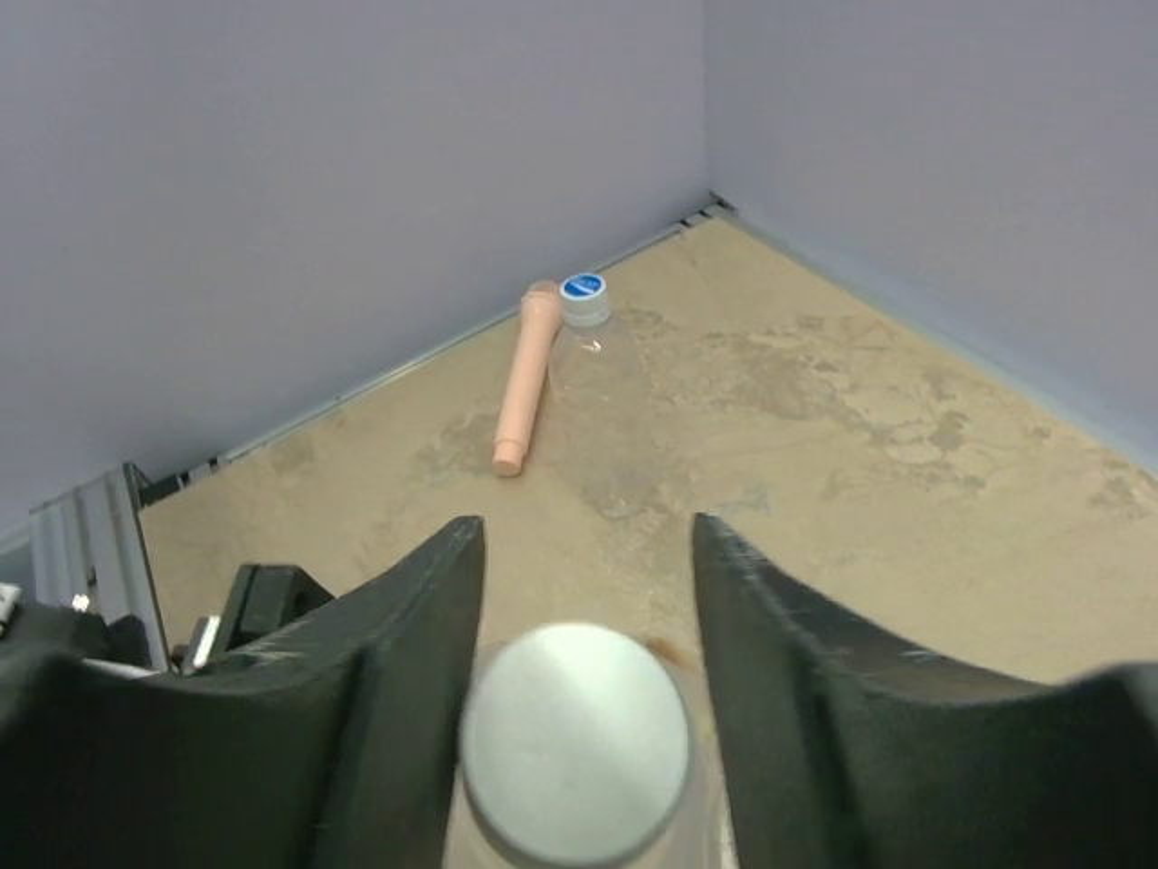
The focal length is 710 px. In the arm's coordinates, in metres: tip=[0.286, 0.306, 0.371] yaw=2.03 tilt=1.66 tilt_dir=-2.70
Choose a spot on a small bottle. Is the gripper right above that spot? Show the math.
Small bottle: pixel (597, 379)
Spot straight below the gripper: below the picture
Error right in the picture ≈ -0.024 m
Error up in the picture ≈ 0.286 m
Picture right, in the arm's axes = (cos(yaw), sin(yaw)) = (cos(2.03), sin(2.03)) = (-0.443, 0.896)
Picture up, in the arm's axes = (-sin(yaw), cos(yaw)) = (-0.896, -0.443)
Move = error right * picture right + error up * picture up = -0.024 * (-0.443, 0.896) + 0.286 * (-0.896, -0.443) = (-0.246, -0.148) m
Goal = tip + move = (0.286, 0.306) + (-0.246, -0.148) = (0.040, 0.158) m
Distance to move = sqrt((-0.246)^2 + (-0.148)^2) = 0.287 m
Lined up (within 0.02 m)? 0.287 >= 0.02, so no
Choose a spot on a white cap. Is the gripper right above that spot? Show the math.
White cap: pixel (585, 290)
Spot straight below the gripper: below the picture
Error right in the picture ≈ -0.022 m
Error up in the picture ≈ 0.293 m
Picture right, in the arm's axes = (cos(yaw), sin(yaw)) = (cos(2.03), sin(2.03)) = (-0.443, 0.896)
Picture up, in the arm's axes = (-sin(yaw), cos(yaw)) = (-0.896, -0.443)
Move = error right * picture right + error up * picture up = -0.022 * (-0.443, 0.896) + 0.293 * (-0.896, -0.443) = (-0.253, -0.150) m
Goal = tip + move = (0.286, 0.306) + (-0.253, -0.150) = (0.033, 0.156) m
Distance to move = sqrt((-0.253)^2 + (-0.150)^2) = 0.294 m
Lined up (within 0.02 m)? 0.294 >= 0.02, so no
